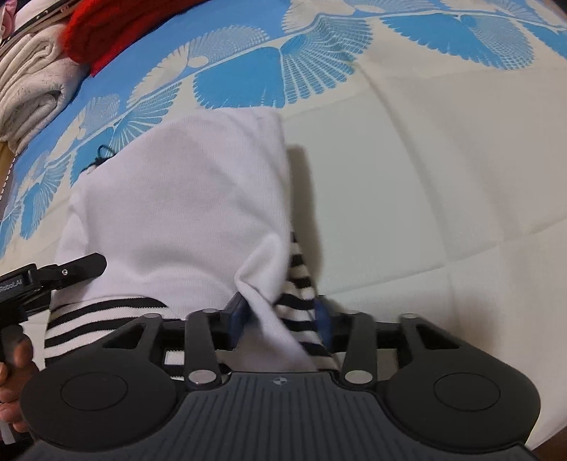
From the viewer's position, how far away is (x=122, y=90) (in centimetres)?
41.9

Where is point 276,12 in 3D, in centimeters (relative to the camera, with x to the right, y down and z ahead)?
(-0.8, -39.8, 34.4)

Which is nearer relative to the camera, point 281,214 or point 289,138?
point 281,214

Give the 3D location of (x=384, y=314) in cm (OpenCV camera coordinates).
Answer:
(6.9, 5.1, 16.3)

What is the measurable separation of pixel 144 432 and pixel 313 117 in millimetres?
255

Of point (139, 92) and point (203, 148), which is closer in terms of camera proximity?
point (203, 148)

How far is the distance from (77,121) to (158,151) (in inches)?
21.34

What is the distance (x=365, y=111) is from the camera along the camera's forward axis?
0.714ft

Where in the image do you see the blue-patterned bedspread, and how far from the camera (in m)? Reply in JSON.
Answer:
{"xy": [407, 149], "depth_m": 0.194}

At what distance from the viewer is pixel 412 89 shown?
8.29 inches

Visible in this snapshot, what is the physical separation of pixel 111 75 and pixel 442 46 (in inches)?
28.91

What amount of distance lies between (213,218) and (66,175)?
18.00 inches

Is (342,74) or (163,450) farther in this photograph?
(342,74)

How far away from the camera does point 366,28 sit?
0.862ft

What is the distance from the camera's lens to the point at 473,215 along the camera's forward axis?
0.161 metres

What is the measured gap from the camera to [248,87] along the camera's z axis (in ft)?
0.925

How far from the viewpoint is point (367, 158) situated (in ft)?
0.664

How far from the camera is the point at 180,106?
317 mm
